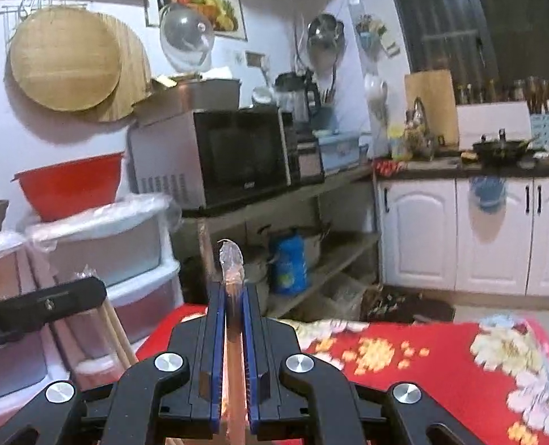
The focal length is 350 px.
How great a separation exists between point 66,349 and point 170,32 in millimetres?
1148

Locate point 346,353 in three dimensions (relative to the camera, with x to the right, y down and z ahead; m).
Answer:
(0.127, 0.223, 0.558)

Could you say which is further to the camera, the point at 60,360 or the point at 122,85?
the point at 122,85

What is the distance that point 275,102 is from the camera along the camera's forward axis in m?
1.375

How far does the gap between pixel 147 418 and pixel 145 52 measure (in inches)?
50.30

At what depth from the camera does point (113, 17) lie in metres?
0.955

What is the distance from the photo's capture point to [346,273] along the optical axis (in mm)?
1712

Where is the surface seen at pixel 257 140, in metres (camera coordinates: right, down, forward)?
(-0.050, -0.254, 1.063)

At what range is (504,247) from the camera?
1442 millimetres

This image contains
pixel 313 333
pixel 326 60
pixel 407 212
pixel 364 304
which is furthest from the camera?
pixel 326 60

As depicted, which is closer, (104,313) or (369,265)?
(104,313)

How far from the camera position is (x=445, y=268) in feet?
5.476

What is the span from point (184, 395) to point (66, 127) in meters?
1.073

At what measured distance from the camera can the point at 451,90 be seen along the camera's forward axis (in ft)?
6.108

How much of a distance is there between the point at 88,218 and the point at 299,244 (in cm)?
73.6

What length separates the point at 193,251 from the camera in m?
0.963

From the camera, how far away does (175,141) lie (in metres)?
0.907

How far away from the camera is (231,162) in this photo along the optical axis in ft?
3.181

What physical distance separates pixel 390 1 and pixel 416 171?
1236mm

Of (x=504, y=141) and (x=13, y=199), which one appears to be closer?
(x=13, y=199)

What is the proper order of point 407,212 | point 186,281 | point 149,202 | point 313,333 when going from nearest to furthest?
point 313,333, point 149,202, point 186,281, point 407,212

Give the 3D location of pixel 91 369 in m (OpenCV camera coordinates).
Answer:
(-0.410, 0.346, 0.668)

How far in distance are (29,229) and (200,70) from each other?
3.055 feet
